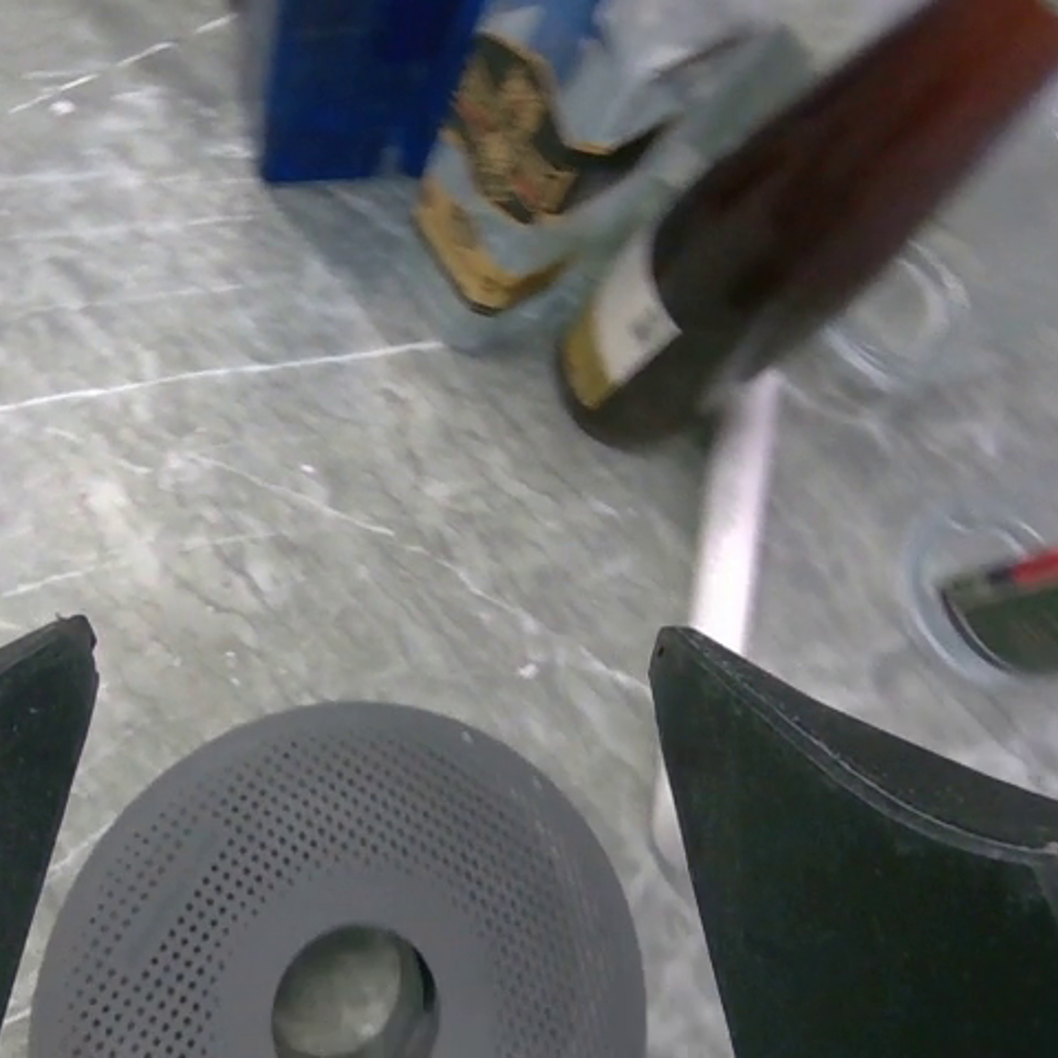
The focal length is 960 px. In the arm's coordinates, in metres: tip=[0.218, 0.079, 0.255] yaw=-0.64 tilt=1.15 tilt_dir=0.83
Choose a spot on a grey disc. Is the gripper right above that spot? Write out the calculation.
Grey disc: pixel (336, 882)
Going straight down, the gripper lands at: (279, 721)
Error right in the image ≈ 0.020 m
Error up in the image ≈ -0.051 m
Image right, in the arm's axes = (cos(yaw), sin(yaw)) = (cos(-0.64), sin(-0.64)) = (0.802, -0.597)
Image up, in the arm's axes = (-sin(yaw), cos(yaw)) = (0.597, 0.802)
Move = error right * image right + error up * image up = 0.020 * (0.802, -0.597) + (-0.051) * (0.597, 0.802) = (-0.014, -0.053) m
Target = tip + move = (0.218, 0.079) + (-0.014, -0.053) = (0.204, 0.026) m
Length of the move = sqrt((-0.014)^2 + (-0.053)^2) = 0.055 m
Lined up (within 0.02 m)? 0.055 >= 0.02, so no
